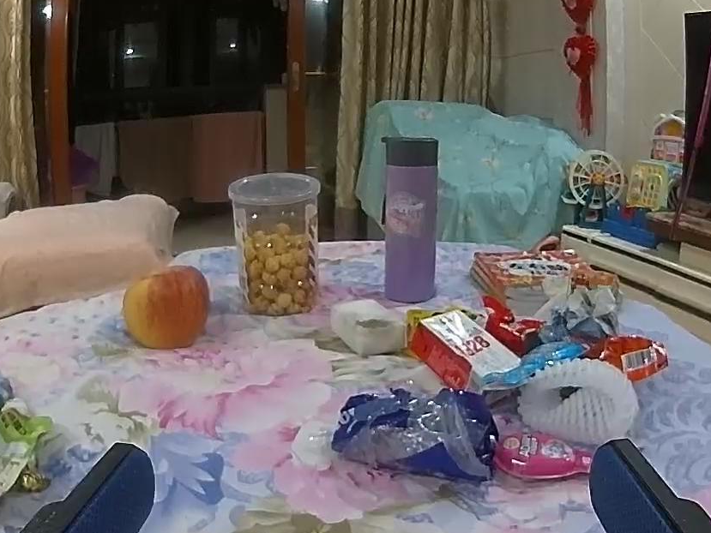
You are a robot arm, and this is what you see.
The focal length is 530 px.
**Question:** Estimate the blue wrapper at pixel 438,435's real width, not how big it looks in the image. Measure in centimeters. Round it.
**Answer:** approx. 5cm

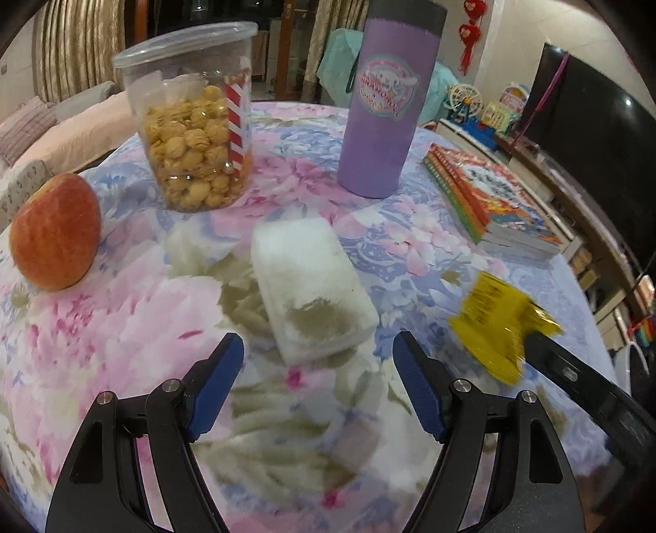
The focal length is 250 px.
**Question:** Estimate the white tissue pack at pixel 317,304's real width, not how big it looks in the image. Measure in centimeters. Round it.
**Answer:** approx. 5cm

